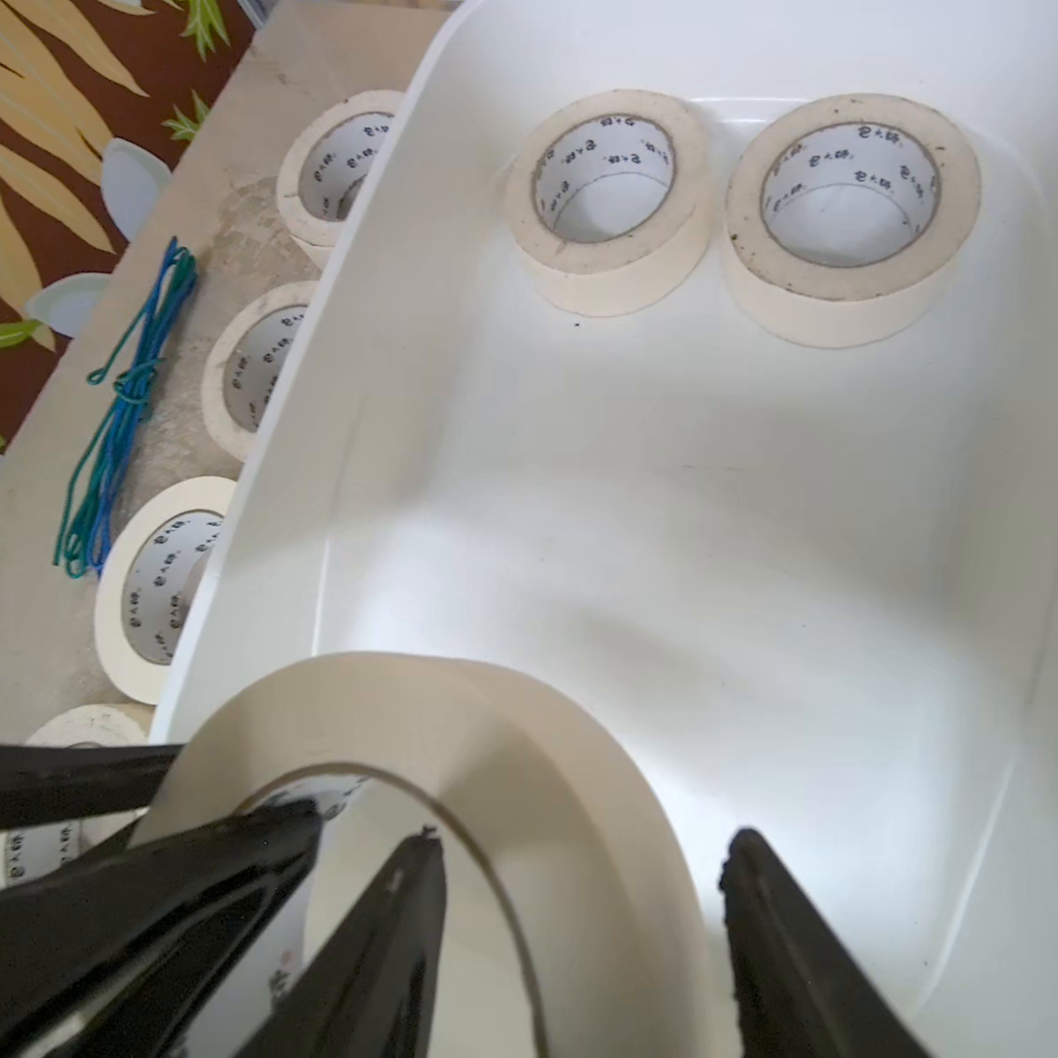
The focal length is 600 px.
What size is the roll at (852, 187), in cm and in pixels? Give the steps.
Physical size ≈ 11.9 cm
Edges: (849, 345), (854, 95)
Size in the image = √((854 − 849)² + (345 − 95)²) = 250 px
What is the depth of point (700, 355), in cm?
32.1
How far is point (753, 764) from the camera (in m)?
0.260
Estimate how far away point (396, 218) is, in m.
0.300
